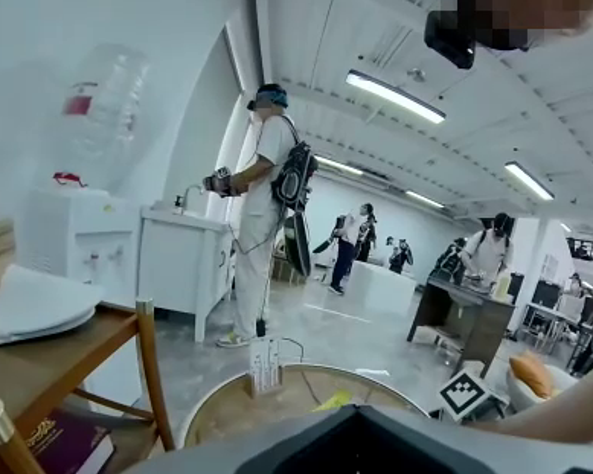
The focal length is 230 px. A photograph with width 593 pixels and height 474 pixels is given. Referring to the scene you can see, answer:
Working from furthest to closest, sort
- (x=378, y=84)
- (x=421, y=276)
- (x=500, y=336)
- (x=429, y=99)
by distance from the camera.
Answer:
(x=421, y=276) > (x=429, y=99) > (x=378, y=84) > (x=500, y=336)

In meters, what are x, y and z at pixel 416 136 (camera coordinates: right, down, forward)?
(1.915, -1.796, 3.519)

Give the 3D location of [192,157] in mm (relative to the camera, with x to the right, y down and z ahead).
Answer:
(-1093, -847, 2455)

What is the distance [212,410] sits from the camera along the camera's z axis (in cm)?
43.1

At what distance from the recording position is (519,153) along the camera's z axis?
2.51 m

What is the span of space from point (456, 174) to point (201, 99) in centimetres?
454.8

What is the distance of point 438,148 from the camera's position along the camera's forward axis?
352.9cm

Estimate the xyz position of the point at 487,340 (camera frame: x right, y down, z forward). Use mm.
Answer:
(1606, 831, 1382)

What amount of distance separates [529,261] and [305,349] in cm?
496.1

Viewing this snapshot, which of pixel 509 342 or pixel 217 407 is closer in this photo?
pixel 217 407

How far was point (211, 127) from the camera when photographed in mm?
2707

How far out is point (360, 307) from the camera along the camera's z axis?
3215 millimetres

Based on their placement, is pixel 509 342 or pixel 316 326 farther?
pixel 509 342

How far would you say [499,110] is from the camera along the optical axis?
206.8 cm

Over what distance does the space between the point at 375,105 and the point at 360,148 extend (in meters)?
1.66

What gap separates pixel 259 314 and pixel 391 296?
2.52 meters

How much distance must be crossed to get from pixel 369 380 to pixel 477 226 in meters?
5.72

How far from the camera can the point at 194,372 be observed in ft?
3.76

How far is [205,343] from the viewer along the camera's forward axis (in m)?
1.48

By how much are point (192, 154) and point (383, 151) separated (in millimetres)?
3672

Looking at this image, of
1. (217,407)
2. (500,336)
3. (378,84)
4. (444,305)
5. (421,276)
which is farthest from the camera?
(421,276)

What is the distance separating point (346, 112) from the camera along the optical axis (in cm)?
349.9
